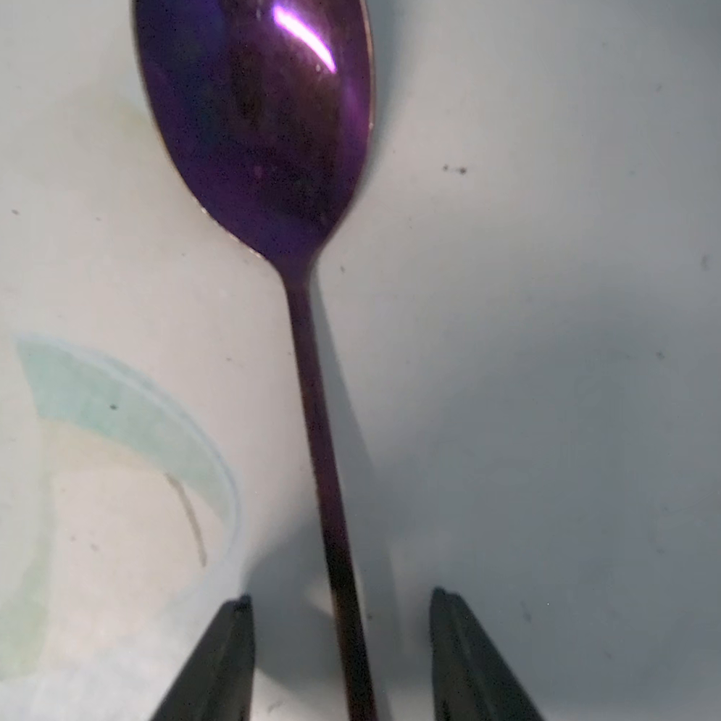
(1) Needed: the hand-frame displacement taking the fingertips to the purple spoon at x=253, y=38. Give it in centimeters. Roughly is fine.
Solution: Left: 1 cm; up: 9 cm; forward: 4 cm
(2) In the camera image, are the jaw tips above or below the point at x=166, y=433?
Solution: Below
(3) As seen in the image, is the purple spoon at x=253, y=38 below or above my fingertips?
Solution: Above
